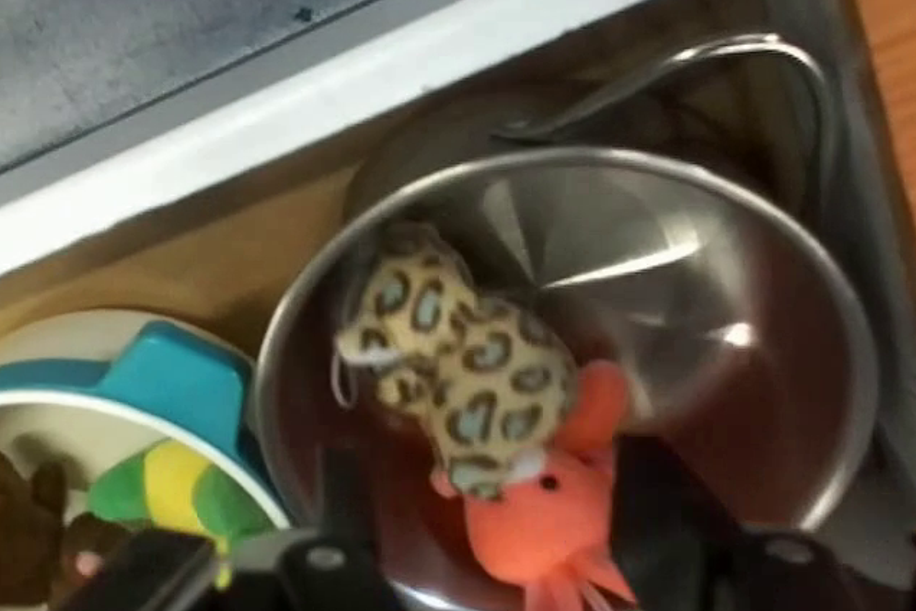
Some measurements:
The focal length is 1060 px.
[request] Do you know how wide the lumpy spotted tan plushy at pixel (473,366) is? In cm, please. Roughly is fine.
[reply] roughly 4 centimetres
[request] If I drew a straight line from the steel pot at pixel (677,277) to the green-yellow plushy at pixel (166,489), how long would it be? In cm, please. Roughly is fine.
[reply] Around 14 centimetres.
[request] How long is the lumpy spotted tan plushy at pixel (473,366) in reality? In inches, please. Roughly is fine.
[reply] Approximately 2 inches.
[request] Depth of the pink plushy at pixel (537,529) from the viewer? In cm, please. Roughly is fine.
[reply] The depth is 26 centimetres.
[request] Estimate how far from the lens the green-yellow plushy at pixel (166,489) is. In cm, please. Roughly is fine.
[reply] About 29 centimetres.
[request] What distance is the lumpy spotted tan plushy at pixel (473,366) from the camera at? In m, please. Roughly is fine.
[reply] The depth is 0.25 metres.
